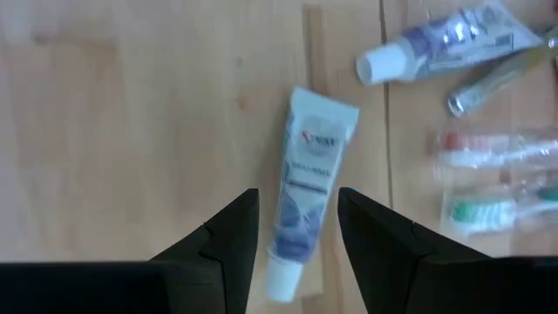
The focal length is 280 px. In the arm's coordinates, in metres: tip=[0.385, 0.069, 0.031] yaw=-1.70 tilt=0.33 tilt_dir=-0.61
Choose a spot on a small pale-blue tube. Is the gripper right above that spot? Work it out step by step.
Small pale-blue tube: pixel (305, 196)
Where the gripper would land: (291, 192)
Offset right in the picture ≈ 0.006 m
Offset up in the picture ≈ -0.002 m
Picture right, in the arm's axes = (cos(yaw), sin(yaw)) = (cos(-1.70), sin(-1.70)) = (-0.129, -0.992)
Picture up, in the arm's axes = (-sin(yaw), cos(yaw)) = (0.992, -0.129)
Move = offset right × picture right + offset up × picture up = 0.006 × (-0.129, -0.992) + (-0.002) × (0.992, -0.129) = (-0.003, -0.006) m
Target = tip + move = (0.385, 0.069) + (-0.003, -0.006) = (0.382, 0.063) m
Length of the move = √((-0.003)² + (-0.006)²) = 0.007 m
Lined up (within 0.02 m)? 0.007 < 0.02, so yes
